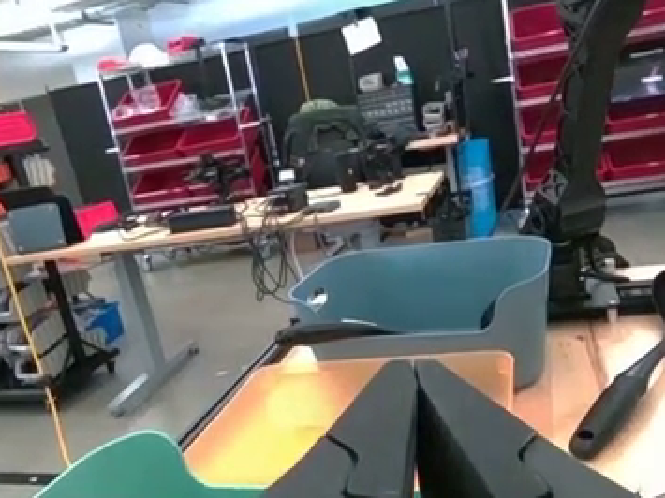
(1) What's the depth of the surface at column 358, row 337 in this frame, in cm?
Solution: It's about 61.4 centimeters away.
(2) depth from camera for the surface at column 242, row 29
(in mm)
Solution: 4768 millimeters.
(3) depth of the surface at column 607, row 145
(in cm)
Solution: Close to 373.1 centimeters.
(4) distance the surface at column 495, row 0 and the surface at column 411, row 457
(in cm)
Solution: ~445.8 centimeters
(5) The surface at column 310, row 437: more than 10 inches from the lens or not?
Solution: Yep
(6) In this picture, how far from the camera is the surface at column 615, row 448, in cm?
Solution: Roughly 47.6 centimeters from the viewpoint.
